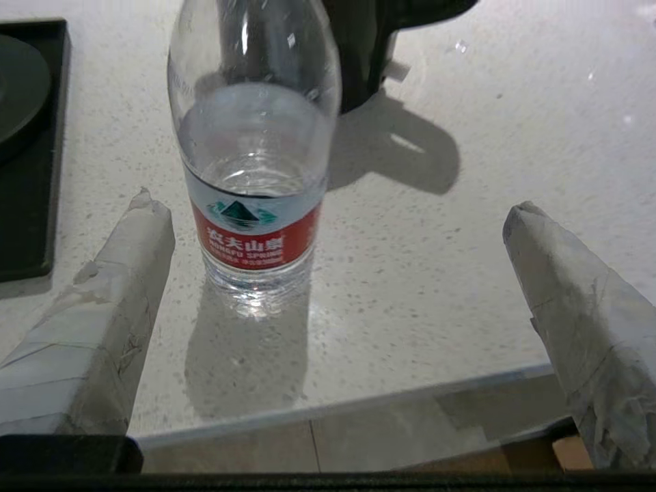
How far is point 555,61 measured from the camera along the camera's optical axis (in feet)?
1.365

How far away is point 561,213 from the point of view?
0.322 m

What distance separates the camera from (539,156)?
0.350 m

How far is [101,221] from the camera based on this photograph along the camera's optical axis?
0.885ft

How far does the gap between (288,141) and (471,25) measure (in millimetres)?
369

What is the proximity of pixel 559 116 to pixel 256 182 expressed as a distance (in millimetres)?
326

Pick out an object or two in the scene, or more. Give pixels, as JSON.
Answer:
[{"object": "water bottle", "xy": [255, 157]}]

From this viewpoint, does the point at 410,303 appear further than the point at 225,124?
Yes

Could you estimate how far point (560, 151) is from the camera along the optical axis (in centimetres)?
35.6

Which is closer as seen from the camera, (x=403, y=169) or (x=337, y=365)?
(x=337, y=365)

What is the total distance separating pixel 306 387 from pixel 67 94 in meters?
0.279

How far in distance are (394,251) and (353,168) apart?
7.2cm

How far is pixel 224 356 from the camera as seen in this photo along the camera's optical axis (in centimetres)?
23.8

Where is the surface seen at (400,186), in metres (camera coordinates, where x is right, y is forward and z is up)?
(0.051, 0.316, 0.042)

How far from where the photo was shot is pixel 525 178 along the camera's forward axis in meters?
0.335

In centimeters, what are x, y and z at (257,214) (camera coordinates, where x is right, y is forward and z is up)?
(-2.6, 15.9, 1.1)

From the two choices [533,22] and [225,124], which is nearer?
[225,124]

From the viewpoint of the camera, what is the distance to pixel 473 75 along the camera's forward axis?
1.285 ft
